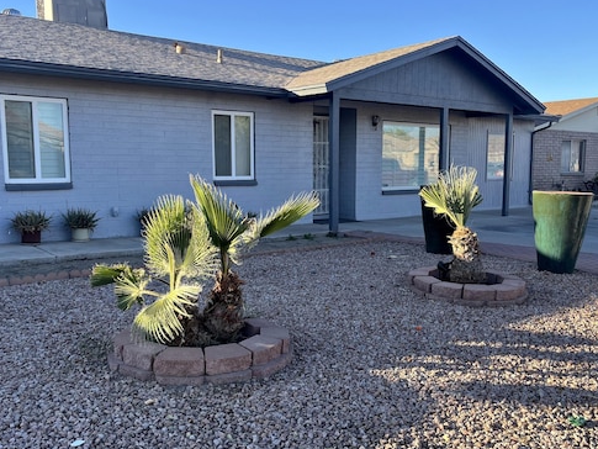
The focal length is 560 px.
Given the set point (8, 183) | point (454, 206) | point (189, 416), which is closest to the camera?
point (189, 416)

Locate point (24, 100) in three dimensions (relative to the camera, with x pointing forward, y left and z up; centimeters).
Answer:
(877, 432, 194)

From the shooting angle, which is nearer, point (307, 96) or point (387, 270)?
point (387, 270)

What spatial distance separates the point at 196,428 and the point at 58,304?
3.31 metres

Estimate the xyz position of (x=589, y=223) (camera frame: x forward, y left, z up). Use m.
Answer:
(13.14, -6.73, 0.01)

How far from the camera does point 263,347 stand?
388 cm

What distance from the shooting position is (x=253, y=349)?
3832 mm

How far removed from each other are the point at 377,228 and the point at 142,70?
5.55 metres

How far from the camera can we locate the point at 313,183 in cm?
1306

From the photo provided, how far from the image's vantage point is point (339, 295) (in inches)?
244

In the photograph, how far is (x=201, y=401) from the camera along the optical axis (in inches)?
133

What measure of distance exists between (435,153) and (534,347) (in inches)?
435

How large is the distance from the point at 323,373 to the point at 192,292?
1.16 meters

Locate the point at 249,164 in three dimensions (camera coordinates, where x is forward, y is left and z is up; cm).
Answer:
(1153, 101, 122)

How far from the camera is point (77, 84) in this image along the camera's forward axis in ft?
30.3

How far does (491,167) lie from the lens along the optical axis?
1668 cm

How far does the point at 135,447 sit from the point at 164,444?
149mm

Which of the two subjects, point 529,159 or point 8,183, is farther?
point 529,159

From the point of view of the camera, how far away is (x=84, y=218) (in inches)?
363

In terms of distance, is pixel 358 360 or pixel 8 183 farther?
pixel 8 183

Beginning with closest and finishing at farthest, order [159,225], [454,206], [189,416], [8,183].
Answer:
[189,416], [159,225], [454,206], [8,183]

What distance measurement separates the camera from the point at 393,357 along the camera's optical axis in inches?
168

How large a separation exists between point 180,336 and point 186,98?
24.1 ft
